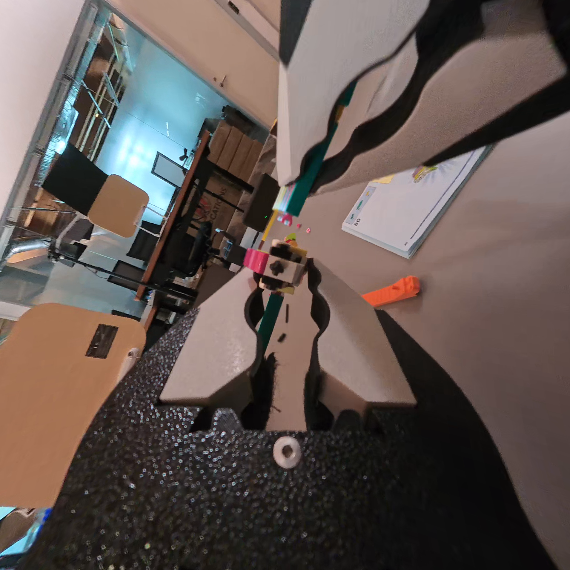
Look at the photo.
Query: How much distance separates the camera from the orange brick separator at (391, 291)? Round it. Say it as you would aloud.
Result: Twenty-three centimetres.
Query: Where along the depth axis is the open instruction booklet at (411, 203), counting from the camera? Round it. Say it as you would aloud.
Result: Twenty-six centimetres.
Query: Estimate how far the grey table at (463, 308) lies from the open instruction booklet at (411, 203) in the physical scene. Round it. Say it as you would aloud.
Result: Thirteen centimetres.
Query: Does the surface at (319, 7) appear deeper in the image than the grey table at (463, 308)?
Result: No.
Query: In this image, which is closer: the surface at (363, 393) or the surface at (76, 194)?
Result: The surface at (363, 393).
Query: The surface at (430, 253) is less than 50 centimetres from camera, true?
Result: Yes.
